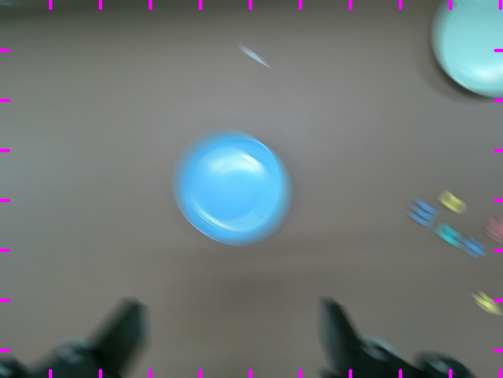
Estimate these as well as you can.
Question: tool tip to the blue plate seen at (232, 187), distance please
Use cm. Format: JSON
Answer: {"value_cm": 41.8}

